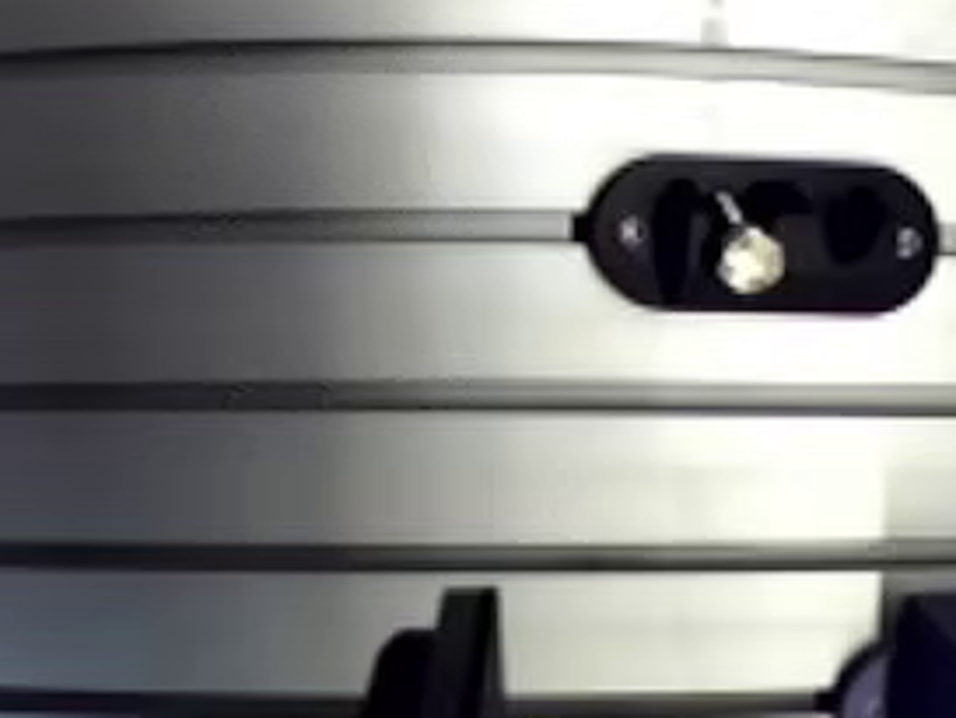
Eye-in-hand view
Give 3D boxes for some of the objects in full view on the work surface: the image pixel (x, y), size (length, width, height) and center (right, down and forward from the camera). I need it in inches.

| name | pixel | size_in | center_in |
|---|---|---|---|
| black oval fixture | [670, 232] | [4.0, 1.7, 2.1] | [3.2, -1.3, 14.3] |

